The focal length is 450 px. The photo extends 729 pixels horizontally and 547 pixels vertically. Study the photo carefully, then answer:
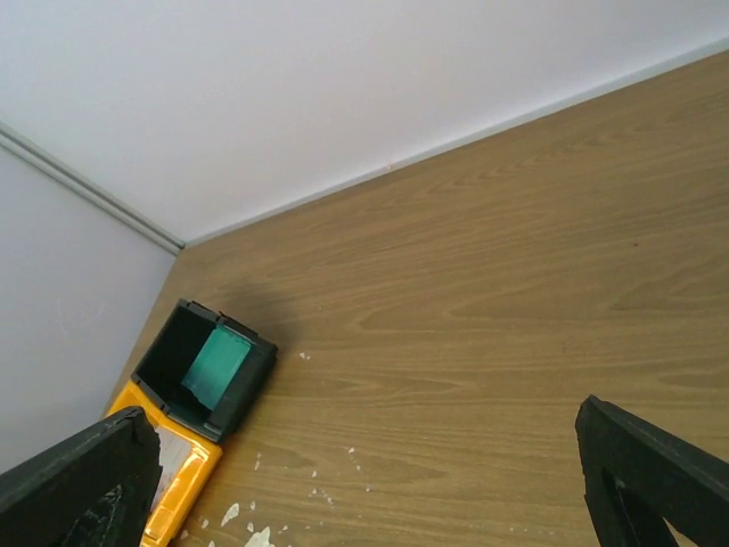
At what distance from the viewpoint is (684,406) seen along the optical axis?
272 mm

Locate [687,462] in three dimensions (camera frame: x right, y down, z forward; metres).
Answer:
(0.048, 0.028, 0.066)

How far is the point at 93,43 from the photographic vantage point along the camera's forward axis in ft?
1.806

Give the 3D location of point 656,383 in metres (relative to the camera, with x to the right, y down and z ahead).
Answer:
(0.189, 0.070, 0.287)

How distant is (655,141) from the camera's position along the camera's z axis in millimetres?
379

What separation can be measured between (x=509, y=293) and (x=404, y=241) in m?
0.153

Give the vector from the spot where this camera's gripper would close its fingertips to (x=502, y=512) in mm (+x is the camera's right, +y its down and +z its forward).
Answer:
(93, 129, 207)

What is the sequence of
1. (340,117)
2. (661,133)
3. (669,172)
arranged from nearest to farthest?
(669,172)
(661,133)
(340,117)

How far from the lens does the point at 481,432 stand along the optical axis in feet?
1.118

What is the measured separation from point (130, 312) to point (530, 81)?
79.5cm

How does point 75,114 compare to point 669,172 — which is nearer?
point 669,172

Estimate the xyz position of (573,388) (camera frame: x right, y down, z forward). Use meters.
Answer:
(0.148, 0.081, 0.317)

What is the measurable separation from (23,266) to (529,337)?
2.642 feet

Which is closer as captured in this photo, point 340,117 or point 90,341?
point 340,117

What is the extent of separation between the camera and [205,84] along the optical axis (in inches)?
22.36

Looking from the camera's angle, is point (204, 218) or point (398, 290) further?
point (204, 218)

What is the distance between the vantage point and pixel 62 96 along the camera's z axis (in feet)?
2.108

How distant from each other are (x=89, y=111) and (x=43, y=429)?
516 millimetres

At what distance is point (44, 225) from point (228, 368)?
19.14 inches

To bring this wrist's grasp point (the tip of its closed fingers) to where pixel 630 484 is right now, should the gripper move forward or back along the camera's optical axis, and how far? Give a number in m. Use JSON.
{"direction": "back", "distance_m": 0.020}

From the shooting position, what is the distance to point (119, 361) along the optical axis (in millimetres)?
831

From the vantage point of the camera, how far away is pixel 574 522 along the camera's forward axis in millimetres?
275

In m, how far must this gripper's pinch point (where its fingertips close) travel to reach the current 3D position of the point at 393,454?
0.306

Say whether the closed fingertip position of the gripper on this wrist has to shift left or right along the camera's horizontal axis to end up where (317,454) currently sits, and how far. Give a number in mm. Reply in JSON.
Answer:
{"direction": "left", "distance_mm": 48}

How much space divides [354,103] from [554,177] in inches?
10.04

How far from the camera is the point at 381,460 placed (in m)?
0.381

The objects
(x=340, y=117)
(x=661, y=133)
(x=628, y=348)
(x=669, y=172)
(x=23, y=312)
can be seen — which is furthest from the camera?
(x=23, y=312)
